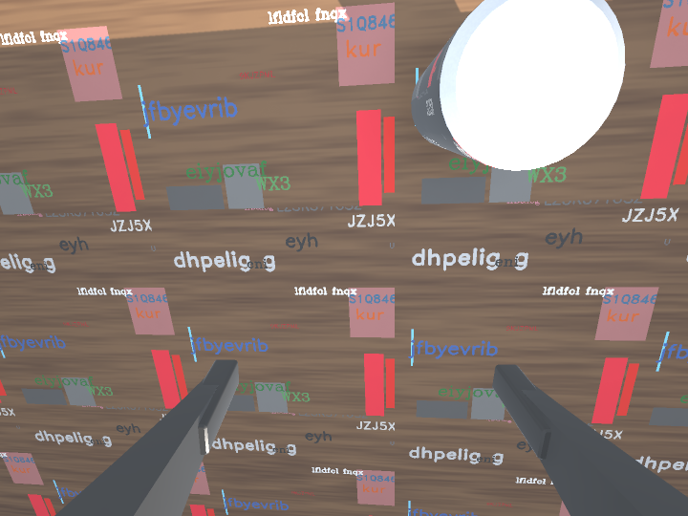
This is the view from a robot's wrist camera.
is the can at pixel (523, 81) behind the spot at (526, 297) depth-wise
no
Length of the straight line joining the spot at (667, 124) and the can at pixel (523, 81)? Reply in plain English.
roughly 18.8cm
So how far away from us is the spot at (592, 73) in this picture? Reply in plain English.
Its depth is about 10.8cm.
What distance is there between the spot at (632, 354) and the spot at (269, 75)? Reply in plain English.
Estimated: 32.5cm.
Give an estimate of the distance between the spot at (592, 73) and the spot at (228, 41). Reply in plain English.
21.0cm or so.
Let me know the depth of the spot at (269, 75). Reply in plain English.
Somewhere near 24.0cm.
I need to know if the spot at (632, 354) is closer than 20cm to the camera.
no
